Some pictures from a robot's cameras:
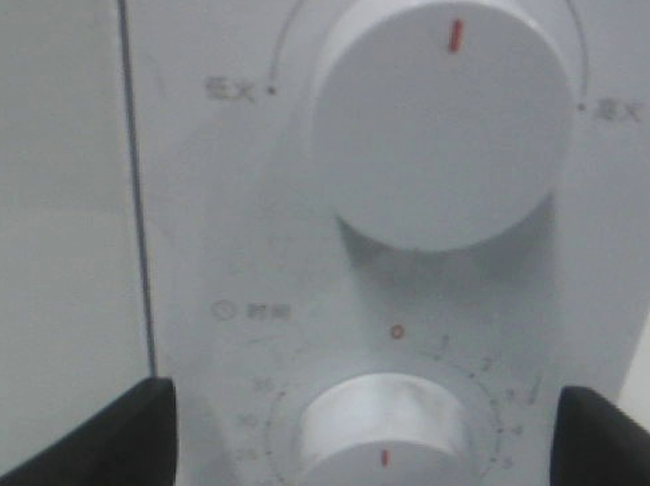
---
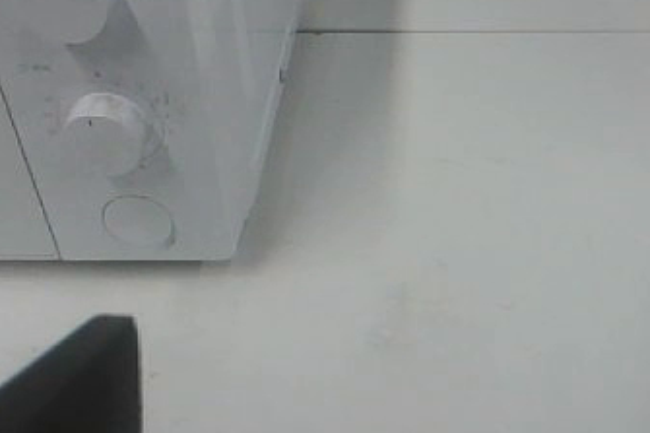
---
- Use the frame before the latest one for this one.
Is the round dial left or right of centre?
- right
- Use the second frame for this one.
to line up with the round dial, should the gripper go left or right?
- left
